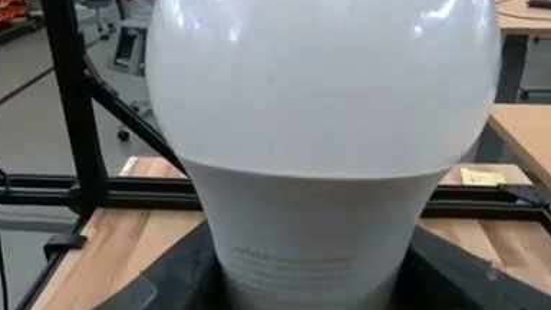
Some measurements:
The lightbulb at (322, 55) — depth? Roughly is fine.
Approx. 6 centimeters.
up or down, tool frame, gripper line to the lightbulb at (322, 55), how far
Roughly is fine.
Up 5 centimeters.
